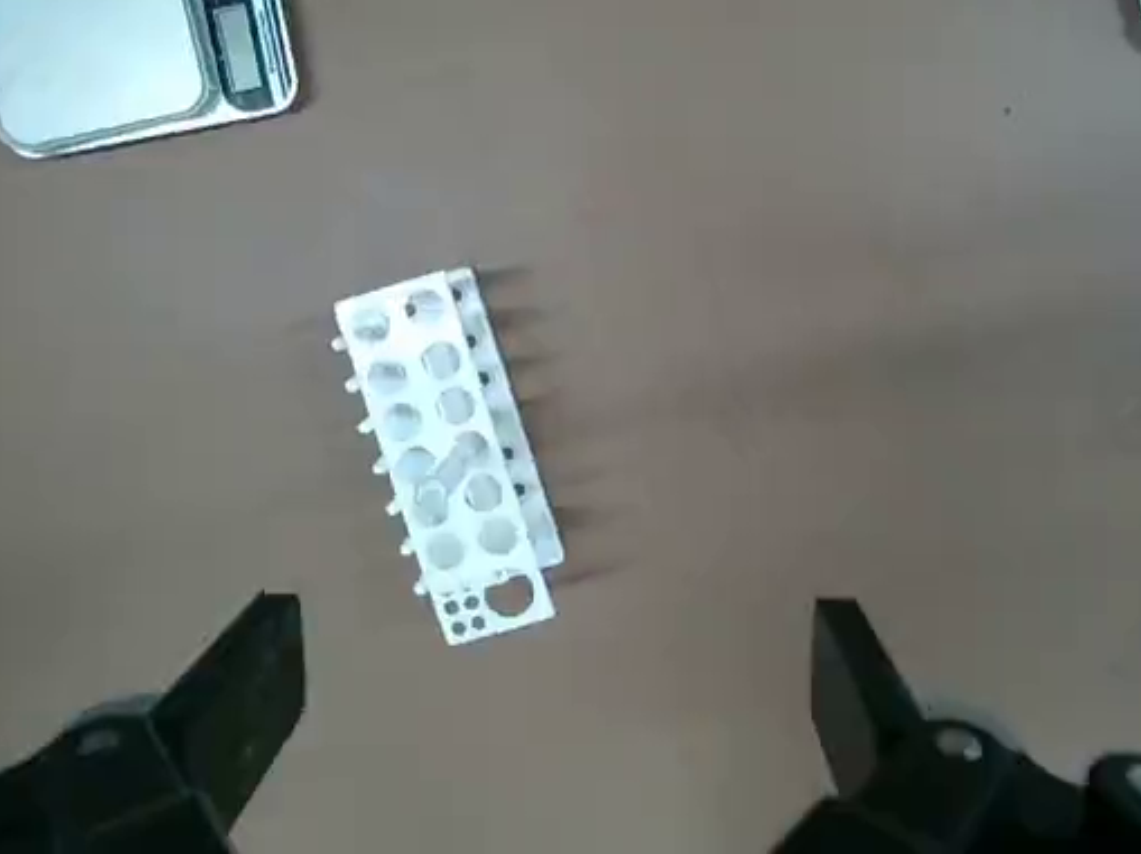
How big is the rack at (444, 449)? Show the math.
Physical size ~ 22.6 cm
Edges: (396, 282), (508, 632)
Size in the image = sqrt((508 - 396)**2 + (632 - 282)**2) = 367 px
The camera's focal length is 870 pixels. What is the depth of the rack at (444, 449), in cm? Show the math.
Depth = focal length * physical size / size in the image = 870 * 22.6 / 367 = 53.6 cm
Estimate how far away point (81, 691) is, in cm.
64.3
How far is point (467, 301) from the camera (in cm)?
59.4
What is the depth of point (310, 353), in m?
0.614
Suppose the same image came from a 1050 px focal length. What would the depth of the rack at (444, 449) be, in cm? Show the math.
Depth = focal length * physical size / size in the image = 1050 * 22.6 / 367 = 64.7 cm
